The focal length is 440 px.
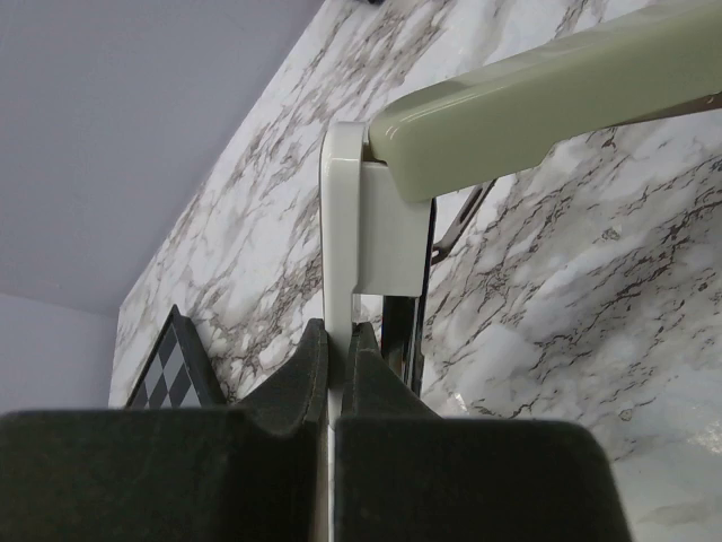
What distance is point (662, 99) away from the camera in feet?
0.296

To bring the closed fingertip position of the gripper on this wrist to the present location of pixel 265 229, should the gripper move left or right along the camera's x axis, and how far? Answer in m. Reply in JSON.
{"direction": "left", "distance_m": 0.085}

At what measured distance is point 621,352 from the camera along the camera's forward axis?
6.40 inches

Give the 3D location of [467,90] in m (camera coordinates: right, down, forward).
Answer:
(0.022, -0.040, 0.094)

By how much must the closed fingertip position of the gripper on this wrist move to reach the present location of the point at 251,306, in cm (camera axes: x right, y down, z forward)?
(-9.3, 0.8, 23.9)

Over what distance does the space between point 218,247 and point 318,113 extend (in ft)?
0.610

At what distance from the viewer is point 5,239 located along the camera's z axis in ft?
1.945

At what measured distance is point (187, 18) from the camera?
1.521 ft

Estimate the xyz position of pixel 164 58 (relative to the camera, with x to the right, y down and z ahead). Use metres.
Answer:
(-0.222, -0.242, 0.486)

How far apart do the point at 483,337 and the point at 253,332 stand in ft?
0.727

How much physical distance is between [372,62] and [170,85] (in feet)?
0.916

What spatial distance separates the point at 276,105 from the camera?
0.483 meters

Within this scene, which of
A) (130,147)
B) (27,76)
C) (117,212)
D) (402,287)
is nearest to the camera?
(402,287)

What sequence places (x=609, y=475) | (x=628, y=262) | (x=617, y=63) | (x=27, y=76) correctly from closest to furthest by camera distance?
(x=609, y=475)
(x=617, y=63)
(x=628, y=262)
(x=27, y=76)

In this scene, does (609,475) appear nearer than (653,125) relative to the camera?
Yes

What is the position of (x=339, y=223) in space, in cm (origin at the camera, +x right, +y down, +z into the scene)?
(-0.6, -1.3, 11.1)

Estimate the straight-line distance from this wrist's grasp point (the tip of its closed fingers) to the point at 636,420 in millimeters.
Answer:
106

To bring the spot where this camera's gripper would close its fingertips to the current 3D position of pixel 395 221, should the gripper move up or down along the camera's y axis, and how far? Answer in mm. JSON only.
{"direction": "up", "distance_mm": 33}

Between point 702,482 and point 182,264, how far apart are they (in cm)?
54.2

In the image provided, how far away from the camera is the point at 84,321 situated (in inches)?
27.70

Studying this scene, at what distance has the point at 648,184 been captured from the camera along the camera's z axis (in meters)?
0.173

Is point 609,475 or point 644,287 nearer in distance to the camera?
point 609,475

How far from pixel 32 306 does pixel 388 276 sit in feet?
2.465

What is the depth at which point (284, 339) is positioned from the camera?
0.332 m

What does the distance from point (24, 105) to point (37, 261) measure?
243mm

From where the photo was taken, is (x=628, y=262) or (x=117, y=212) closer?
(x=628, y=262)

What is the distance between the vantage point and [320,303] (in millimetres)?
311
